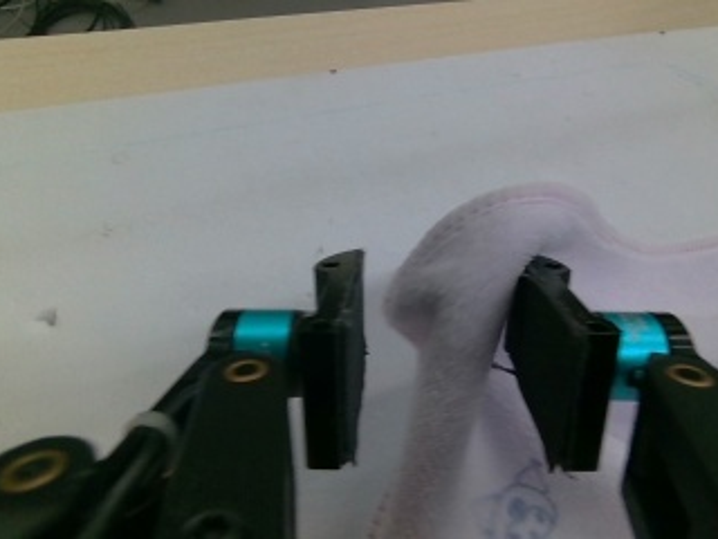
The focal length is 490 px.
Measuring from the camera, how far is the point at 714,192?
8.20 inches

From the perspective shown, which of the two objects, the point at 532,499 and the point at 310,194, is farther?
the point at 310,194

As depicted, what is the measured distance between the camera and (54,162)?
0.593ft

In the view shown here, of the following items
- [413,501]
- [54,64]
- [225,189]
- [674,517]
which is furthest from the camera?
[54,64]

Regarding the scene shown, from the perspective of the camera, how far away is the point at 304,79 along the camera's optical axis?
218 millimetres

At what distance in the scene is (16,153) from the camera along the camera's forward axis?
181 mm

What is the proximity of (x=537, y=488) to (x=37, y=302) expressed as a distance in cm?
15.4

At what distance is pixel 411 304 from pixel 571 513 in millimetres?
69

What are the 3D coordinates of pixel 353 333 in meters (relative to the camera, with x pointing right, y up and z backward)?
(-0.001, -0.011, -0.083)

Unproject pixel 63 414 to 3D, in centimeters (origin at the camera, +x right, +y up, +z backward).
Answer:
(-8.0, -3.9, -13.7)

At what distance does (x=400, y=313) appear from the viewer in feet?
0.395

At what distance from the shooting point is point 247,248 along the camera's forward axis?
6.69 inches

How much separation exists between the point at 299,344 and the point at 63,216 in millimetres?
131

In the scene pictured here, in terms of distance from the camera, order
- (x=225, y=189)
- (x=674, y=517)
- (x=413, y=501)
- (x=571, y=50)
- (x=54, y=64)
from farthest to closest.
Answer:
1. (x=571, y=50)
2. (x=54, y=64)
3. (x=225, y=189)
4. (x=413, y=501)
5. (x=674, y=517)

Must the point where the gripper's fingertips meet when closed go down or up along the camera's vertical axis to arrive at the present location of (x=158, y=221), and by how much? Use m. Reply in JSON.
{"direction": "up", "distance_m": 0.024}

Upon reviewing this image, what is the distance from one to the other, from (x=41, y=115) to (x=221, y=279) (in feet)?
0.333

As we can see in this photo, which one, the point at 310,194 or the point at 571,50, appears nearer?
the point at 310,194

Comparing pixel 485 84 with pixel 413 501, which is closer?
pixel 413 501

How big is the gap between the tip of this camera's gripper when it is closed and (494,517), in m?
0.055

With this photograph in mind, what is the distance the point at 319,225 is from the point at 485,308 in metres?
0.088

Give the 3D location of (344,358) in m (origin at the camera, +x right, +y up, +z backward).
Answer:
(-0.002, -0.014, -0.078)

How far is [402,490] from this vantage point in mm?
110

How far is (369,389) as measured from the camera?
14.8 centimetres

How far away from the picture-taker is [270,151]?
194 millimetres

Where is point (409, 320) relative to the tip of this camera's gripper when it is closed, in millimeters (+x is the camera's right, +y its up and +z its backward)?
(-5, -5, -7)

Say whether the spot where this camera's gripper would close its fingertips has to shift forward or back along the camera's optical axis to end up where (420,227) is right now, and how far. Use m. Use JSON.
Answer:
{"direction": "forward", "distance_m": 0.069}

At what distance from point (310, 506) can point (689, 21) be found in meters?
0.355
